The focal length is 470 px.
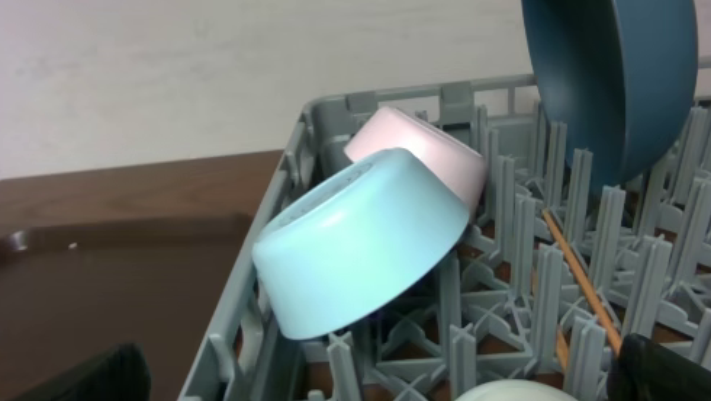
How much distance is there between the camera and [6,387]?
32.9cm

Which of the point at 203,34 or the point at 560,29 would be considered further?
the point at 203,34

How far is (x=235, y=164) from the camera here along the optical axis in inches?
24.13

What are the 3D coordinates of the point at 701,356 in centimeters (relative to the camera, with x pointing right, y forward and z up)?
(15.3, 19.9, -6.9)

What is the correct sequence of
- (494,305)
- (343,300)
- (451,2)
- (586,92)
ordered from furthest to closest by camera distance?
(451,2) > (586,92) > (494,305) > (343,300)

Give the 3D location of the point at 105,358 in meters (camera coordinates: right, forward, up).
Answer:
(-0.045, 0.086, -0.028)

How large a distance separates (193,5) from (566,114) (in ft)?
1.405

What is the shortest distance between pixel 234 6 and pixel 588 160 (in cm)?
42.7

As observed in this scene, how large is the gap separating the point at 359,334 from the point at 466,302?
0.085 m

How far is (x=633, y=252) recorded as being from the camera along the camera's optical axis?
0.340m

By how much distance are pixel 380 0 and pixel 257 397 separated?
0.455 meters

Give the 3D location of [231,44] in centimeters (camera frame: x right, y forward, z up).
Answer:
(-14.8, 57.3, 18.7)

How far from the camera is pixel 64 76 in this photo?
1.973 feet

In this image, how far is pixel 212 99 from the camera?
608mm

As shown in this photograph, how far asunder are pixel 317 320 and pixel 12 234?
44.3 cm

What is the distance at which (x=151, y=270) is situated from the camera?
42.7 cm

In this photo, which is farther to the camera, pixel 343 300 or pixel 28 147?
pixel 28 147

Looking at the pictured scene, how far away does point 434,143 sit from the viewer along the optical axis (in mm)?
329

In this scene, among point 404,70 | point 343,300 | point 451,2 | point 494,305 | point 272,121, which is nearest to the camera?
point 343,300

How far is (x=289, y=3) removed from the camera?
54.7cm

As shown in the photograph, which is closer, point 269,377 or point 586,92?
point 269,377

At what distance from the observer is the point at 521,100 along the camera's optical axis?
480 millimetres

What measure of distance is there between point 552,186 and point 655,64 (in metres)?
0.181
